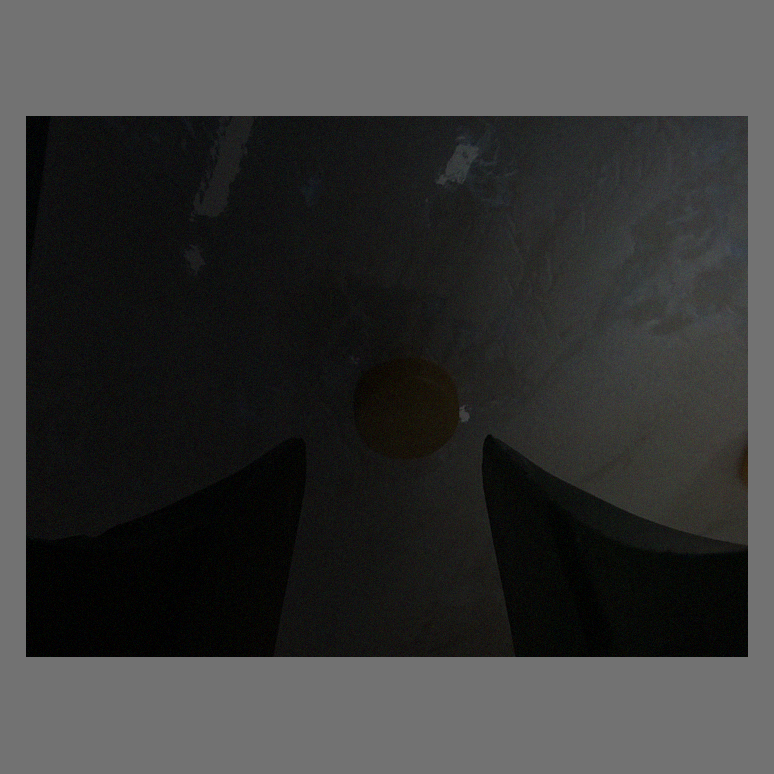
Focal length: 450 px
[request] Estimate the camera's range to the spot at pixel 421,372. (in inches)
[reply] 6.3 inches
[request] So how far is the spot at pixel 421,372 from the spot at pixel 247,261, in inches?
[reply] 2.7 inches
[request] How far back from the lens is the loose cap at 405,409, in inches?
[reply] 6.5 inches
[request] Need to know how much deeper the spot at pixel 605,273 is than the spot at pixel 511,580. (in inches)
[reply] 1.7 inches
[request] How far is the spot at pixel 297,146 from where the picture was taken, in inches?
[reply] 5.1 inches
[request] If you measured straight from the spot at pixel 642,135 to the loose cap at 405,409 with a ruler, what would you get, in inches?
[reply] 4.5 inches
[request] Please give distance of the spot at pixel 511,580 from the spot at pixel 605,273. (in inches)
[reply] 4.2 inches
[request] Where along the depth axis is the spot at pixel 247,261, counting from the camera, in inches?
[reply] 5.7 inches
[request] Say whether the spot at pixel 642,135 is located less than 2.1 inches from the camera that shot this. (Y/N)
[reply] N
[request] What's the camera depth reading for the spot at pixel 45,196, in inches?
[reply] 5.2 inches
